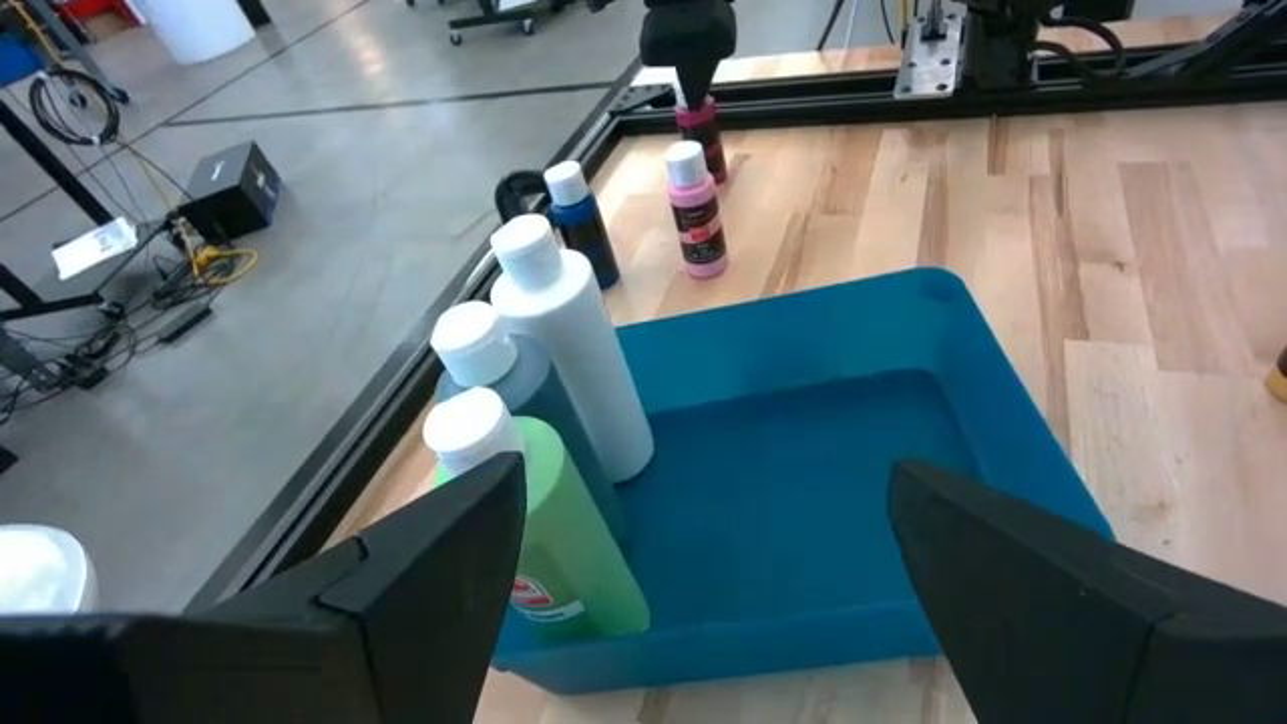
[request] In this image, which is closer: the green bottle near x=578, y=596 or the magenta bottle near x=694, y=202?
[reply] The green bottle is in front.
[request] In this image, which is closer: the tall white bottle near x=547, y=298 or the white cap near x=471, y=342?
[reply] The white cap is in front.
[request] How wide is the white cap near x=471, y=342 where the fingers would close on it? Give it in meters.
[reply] Roughly 0.026 m.
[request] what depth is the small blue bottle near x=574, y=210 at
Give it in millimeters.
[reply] Maybe 476 mm.
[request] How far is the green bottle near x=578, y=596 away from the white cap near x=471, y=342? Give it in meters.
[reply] It comes to 0.106 m.
